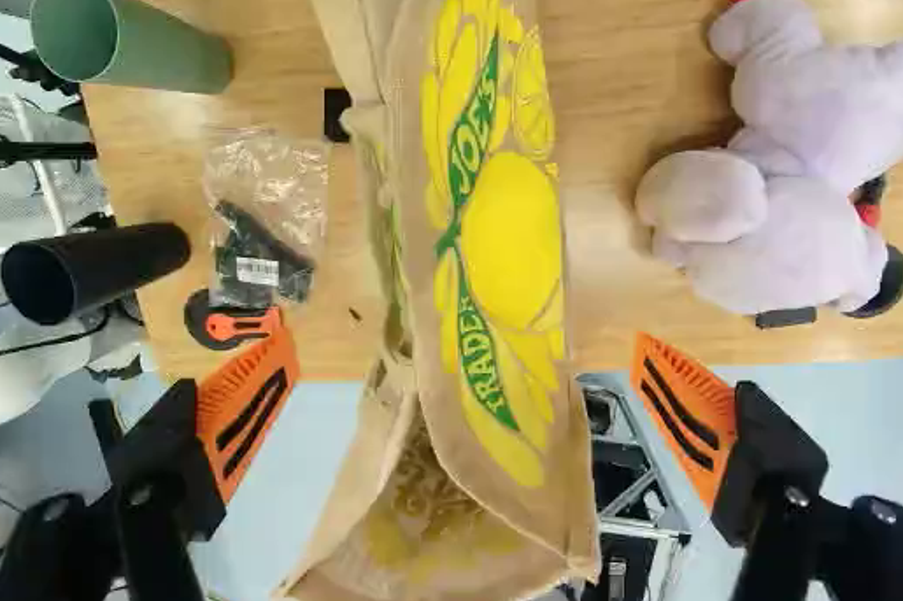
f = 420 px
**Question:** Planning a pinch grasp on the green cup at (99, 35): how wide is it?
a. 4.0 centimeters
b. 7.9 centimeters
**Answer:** b

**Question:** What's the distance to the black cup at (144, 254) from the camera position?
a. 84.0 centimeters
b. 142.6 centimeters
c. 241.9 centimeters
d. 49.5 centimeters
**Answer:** d

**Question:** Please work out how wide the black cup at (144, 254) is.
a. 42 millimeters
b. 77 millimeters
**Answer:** b

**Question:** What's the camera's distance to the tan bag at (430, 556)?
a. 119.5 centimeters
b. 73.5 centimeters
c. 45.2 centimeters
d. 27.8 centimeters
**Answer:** d

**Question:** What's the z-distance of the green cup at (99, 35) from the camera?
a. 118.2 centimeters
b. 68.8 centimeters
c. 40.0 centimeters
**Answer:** c

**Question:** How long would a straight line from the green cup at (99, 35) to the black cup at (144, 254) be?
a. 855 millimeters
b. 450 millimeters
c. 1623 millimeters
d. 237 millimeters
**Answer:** d

